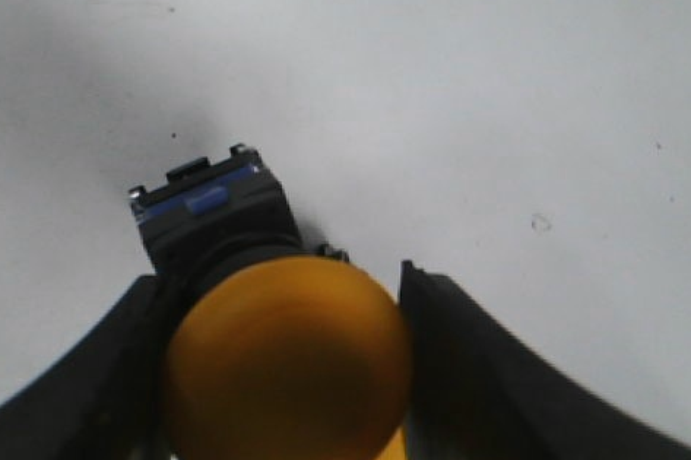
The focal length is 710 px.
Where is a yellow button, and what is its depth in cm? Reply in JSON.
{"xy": [288, 370], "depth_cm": 10.2}
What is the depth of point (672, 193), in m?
0.276
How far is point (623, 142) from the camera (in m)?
0.265
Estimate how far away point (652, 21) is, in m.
0.259
